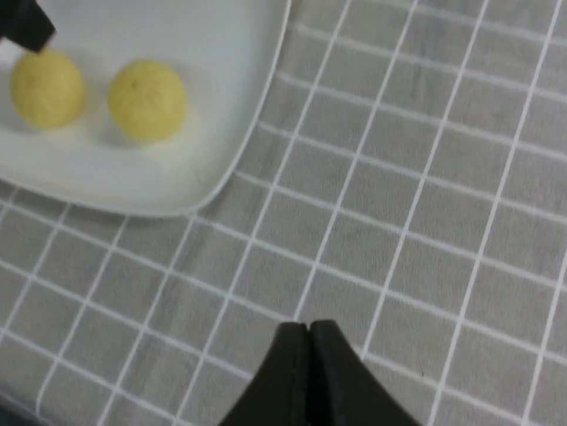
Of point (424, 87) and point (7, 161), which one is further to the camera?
point (7, 161)

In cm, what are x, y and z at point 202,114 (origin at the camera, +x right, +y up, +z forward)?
(-6.2, 7.5, 40.8)

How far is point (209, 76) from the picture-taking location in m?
0.417

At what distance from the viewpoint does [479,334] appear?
0.328 m

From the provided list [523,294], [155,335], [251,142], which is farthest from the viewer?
[251,142]

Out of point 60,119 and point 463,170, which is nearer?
point 463,170

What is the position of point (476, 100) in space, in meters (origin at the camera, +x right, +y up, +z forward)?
(0.136, 0.079, 0.379)

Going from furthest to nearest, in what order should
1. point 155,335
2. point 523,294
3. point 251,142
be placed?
1. point 251,142
2. point 155,335
3. point 523,294

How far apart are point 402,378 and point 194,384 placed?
0.133 m

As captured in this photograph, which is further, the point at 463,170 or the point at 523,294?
the point at 463,170

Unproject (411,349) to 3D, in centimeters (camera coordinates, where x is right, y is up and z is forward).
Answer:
(8.0, -8.5, 33.2)

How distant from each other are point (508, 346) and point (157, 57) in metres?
0.330

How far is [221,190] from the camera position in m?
0.391

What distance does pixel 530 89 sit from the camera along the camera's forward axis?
0.375 meters

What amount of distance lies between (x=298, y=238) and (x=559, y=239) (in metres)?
0.167

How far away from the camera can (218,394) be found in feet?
1.124

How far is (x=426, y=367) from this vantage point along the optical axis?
327 millimetres

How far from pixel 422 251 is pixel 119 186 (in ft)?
0.735

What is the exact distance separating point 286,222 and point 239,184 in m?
0.047

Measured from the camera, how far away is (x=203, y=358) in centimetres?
35.2

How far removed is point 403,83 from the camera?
393mm

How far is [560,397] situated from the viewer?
12.16 inches

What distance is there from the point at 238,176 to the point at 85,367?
6.66 inches
